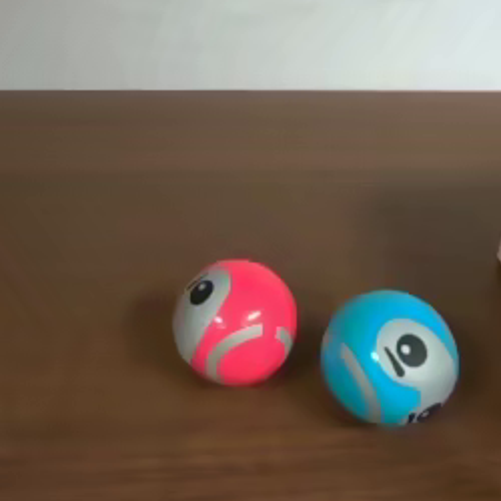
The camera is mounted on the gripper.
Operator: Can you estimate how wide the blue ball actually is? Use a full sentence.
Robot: Side to side, the width of the blue ball is about 5.7 centimeters.
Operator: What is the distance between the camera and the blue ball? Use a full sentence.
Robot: In camera coordinates, the blue ball has a depth of 26.8 centimeters.
